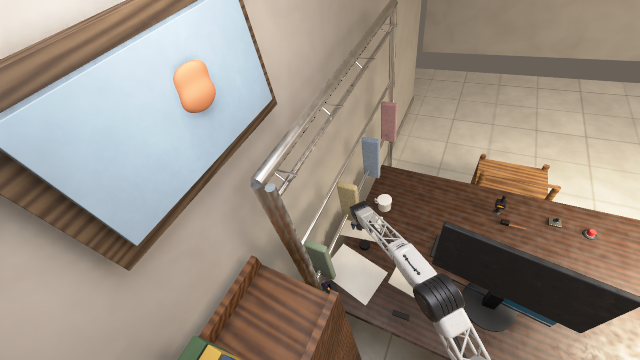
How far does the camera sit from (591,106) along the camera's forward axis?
10.984 feet

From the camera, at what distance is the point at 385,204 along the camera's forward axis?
1907mm

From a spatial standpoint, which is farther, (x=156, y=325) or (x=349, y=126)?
(x=349, y=126)

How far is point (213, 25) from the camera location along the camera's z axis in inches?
27.11

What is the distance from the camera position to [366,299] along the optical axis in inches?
63.55

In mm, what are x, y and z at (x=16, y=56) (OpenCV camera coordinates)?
(-474, -193, 434)

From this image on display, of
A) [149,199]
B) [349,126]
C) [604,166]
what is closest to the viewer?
[149,199]

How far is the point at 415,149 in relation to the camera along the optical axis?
3.380 m

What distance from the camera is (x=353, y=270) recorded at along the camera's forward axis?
68.47 inches

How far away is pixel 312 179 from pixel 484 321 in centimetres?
117.4

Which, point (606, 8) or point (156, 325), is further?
point (606, 8)

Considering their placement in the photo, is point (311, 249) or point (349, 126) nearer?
point (311, 249)

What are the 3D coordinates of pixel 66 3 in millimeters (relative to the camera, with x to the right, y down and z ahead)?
(-470, -327, 516)

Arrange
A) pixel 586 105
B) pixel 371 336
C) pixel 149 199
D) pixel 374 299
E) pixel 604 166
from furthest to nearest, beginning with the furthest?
1. pixel 586 105
2. pixel 604 166
3. pixel 371 336
4. pixel 374 299
5. pixel 149 199

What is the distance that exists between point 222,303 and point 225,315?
0.154 feet

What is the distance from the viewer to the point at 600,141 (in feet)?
9.823

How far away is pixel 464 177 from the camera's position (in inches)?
117.73

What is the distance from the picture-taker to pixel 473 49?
4495 mm

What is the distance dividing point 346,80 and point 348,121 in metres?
0.293

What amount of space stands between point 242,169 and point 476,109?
3.620 m

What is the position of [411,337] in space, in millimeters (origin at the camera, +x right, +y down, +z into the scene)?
(479, 825, 1456)

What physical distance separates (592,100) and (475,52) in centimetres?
175.8

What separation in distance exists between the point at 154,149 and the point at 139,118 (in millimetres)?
75
